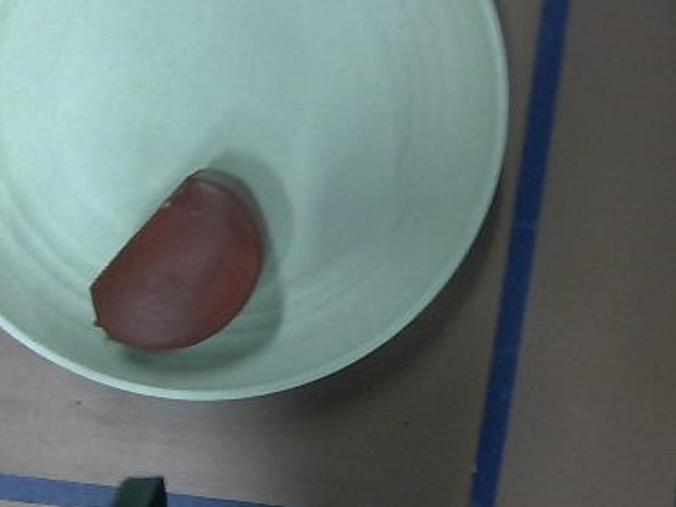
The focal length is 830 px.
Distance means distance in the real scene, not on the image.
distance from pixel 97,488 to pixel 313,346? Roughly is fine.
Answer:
10 cm
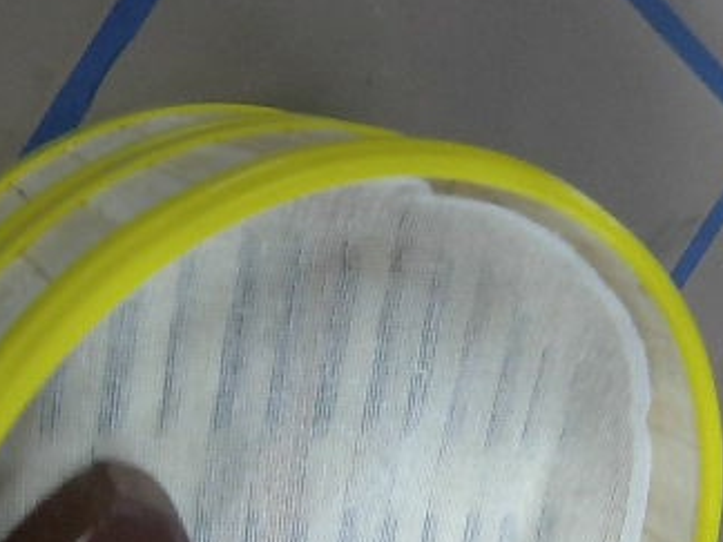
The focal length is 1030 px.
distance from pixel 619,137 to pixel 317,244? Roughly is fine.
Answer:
19 cm
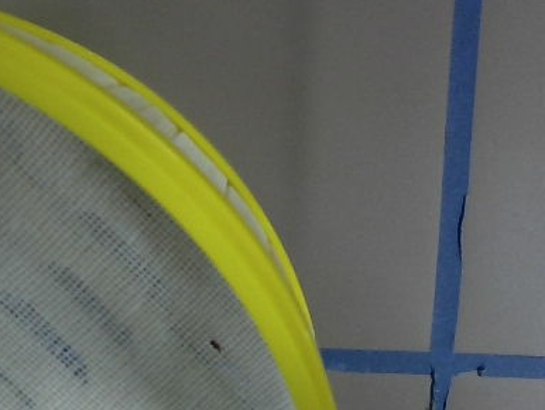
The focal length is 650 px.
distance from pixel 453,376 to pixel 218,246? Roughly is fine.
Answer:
18 cm
